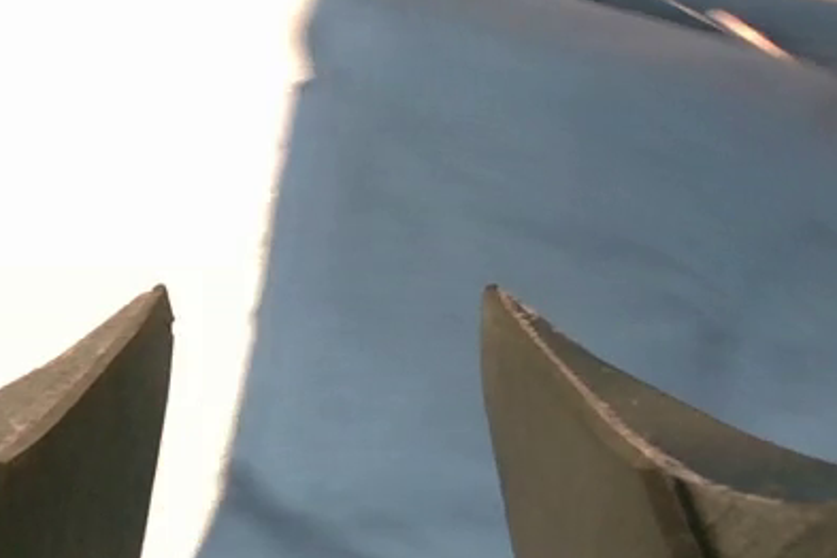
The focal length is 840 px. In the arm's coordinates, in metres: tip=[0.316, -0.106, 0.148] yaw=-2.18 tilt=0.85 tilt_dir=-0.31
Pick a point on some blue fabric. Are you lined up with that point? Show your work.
Blue fabric: at (780, 239)
Spot straight below the gripper: (455, 241)
Error right in the picture ≈ 0.098 m
Error up in the picture ≈ 0.003 m
Picture right, in the arm's axes = (cos(yaw), sin(yaw)) = (cos(-2.18), sin(-2.18)) = (-0.572, -0.820)
Picture up, in the arm's axes = (-sin(yaw), cos(yaw)) = (0.820, -0.572)
Move = error right * picture right + error up * picture up = 0.098 * (-0.572, -0.820) + 0.003 * (0.820, -0.572) = (-0.054, -0.082) m
Goal = tip + move = (0.316, -0.106) + (-0.054, -0.082) = (0.262, -0.188) m
Length of the move = sqrt((-0.054)^2 + (-0.082)^2) = 0.098 m
Lined up (within 0.02 m)? 0.098 >= 0.02, so no
